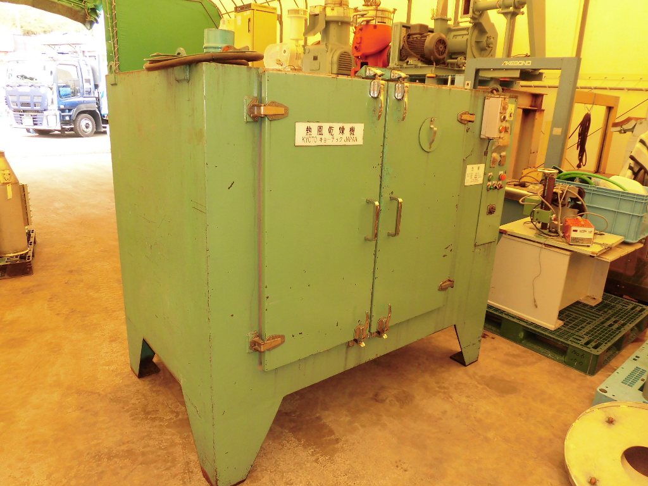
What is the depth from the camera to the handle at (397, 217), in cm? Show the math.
Edge pixels: (396, 196), (394, 236)
Physical span across the view ≈ 17.0 cm
Span in pixels = √((396 - 394)² + (236 - 196)²) = 40 px
Focal length ≈ 450 px
Distance = focal length × physical span / span in pixels = 450 × 17.0 / 40 = 191.2 cm
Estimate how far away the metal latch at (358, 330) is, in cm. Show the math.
Edge pixels: (368, 312), (351, 346)
Physical span across the view ≈ 16.7 cm
Span in pixels = √((368 - 351)² + (346 - 312)²) = 38 px
Distance = focal length × physical span / span in pixels = 450 × 16.7 / 38 = 197.8 cm
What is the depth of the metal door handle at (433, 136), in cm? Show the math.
Edge pixels: (433, 117), (431, 150)
Physical span across the view ≈ 14.4 cm
Span in pixels = √((433 - 431)² + (150 - 117)²) = 33 px
Distance = focal length × physical span / span in pixels = 450 × 14.4 / 33 = 196.4 cm
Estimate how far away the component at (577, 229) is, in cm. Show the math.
Edge pixels: (562, 230), (594, 230)
Physical span across the view ≈ 21.0 cm
Span in pixels = 594 - 562 = 32 px
Distance = focal length × physical span / span in pixels = 450 × 21.0 / 32 = 295.3 cm
